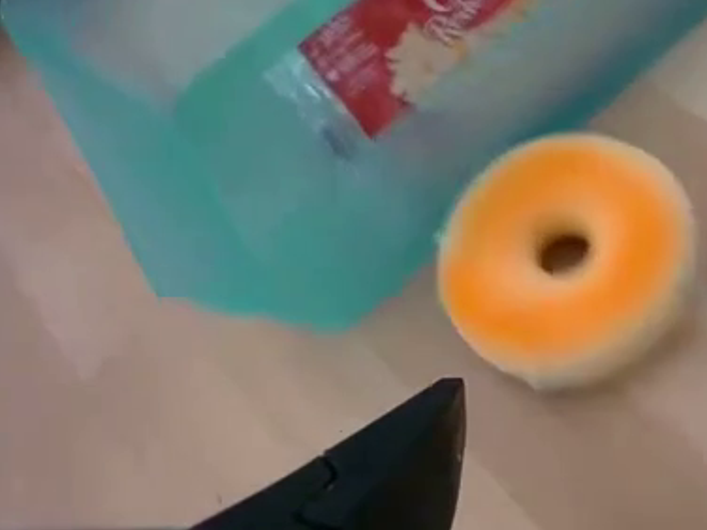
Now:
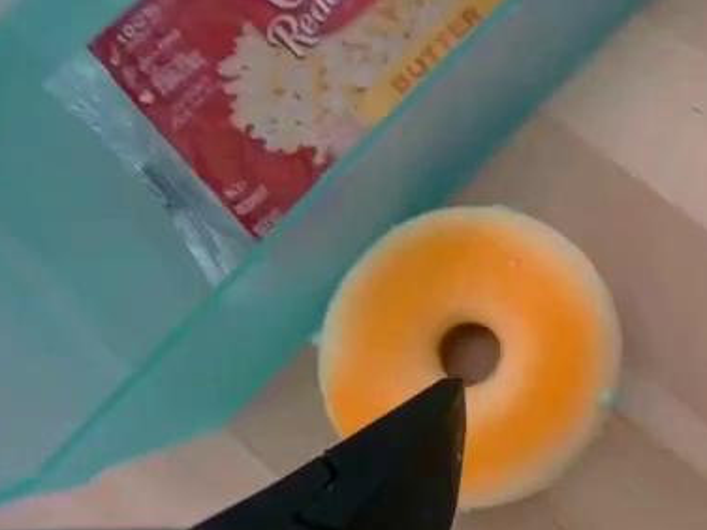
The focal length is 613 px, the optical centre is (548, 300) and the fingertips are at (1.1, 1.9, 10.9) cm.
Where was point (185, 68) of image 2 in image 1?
[362, 55]
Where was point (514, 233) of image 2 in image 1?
[611, 156]
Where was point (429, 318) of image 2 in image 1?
[534, 220]
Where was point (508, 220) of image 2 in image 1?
[607, 146]
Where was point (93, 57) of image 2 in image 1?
[299, 53]
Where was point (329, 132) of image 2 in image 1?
[467, 95]
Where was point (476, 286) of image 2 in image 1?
[575, 195]
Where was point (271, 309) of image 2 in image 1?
[402, 211]
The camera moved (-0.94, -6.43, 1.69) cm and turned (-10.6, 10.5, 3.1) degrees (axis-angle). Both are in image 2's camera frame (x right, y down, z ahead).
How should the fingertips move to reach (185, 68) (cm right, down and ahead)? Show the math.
Match in image 1: (362, 55)
Lens distortion: small
With the camera's turn undone = (362, 55) rotated by (10.6, -10.5, -3.1) degrees = (183, -102)
Disparity in y = -102 - 68 = -170 px
Pixels from centre = -102 - 300 = -402 px
Depth = (focal length × move down - pixels from centre × move ahead) / disparity = (613 × (-6.43) - (-402) × 1.69) / (-170) = (-3941.59 - (-679.38)) / (-170) = -3262.21 / (-170) = 19.2 cm
Right of the camera ≈ -11.5 cm
Down from the camera ≈ -7.4 cm
From the fingertips = (right, down, depth) - fingertips = (-11.5, -7.4, 19.2) - (1.1, 1.9, 10.9) = (-12.6, -9.3, 8.3) cm
Would closing now pinch that exact spot? no
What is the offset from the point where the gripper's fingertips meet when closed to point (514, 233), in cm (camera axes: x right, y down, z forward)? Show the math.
Match in image 1: (611, 156)
Lens distortion: small
With the camera's turn undone = (611, 156) rotated by (10.6, -10.5, -3.1) degrees = (487, 29)
Disparity in y = 29 - 233 = -204 px
Pixels from centre = 29 - 300 = -271 px
Depth = (focal length × move down - pixels from centre × move ahead) / disparity = (613 × (-6.43) - (-271) × 1.69) / (-204) = (-3941.59 - (-457.99)) / (-204) = -3483.6 / (-204) = 17.1 cm
Right of the camera = (x - centre x) × depth / focal length = (514 - 548) × 17.1 / 613 = -0.9 cm
Down from the camera = (y - centre y) × depth / focal length = (233 - 300) × 17.1 / 613 = -1.9 cm
From the fingertips = (right, down, depth) - fingertips = (-0.9, -1.9, 17.1) - (1.1, 1.9, 10.9) = (-2.0, -3.8, 6.2) cm
Would closing now pinch that exact spot? no
